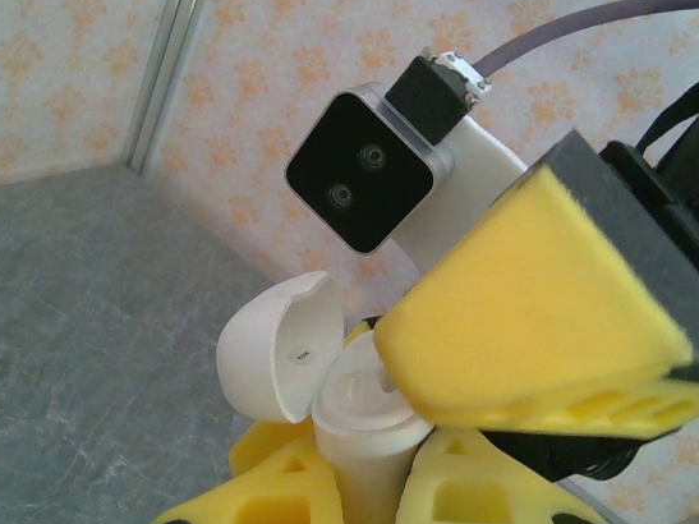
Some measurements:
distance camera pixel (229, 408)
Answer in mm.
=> 542 mm
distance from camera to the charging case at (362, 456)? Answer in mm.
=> 74 mm
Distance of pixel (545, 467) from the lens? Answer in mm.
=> 132 mm
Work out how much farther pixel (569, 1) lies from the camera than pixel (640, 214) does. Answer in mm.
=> 453 mm
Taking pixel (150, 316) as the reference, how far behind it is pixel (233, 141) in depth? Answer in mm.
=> 173 mm
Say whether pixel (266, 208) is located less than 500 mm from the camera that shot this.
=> no
